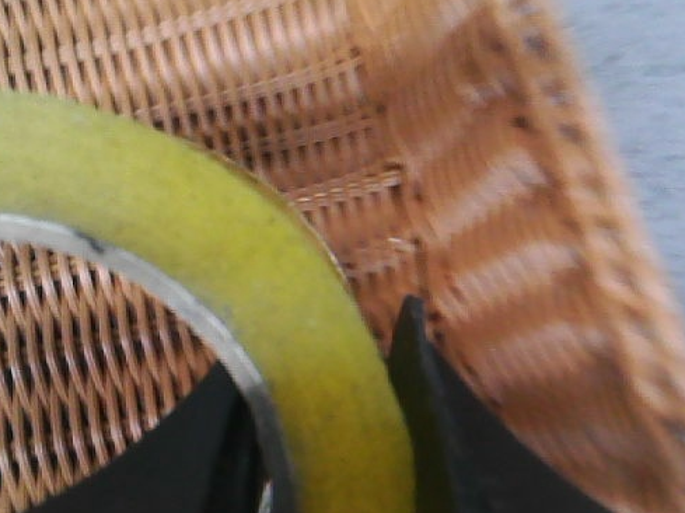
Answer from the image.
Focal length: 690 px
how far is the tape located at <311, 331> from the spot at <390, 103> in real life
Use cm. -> 12.5cm
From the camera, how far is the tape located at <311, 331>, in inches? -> 3.6in
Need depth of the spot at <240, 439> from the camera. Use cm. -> 8.9cm
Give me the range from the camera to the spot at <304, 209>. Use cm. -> 20.5cm
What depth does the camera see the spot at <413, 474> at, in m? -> 0.095m
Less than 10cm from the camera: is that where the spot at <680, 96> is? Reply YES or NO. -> NO
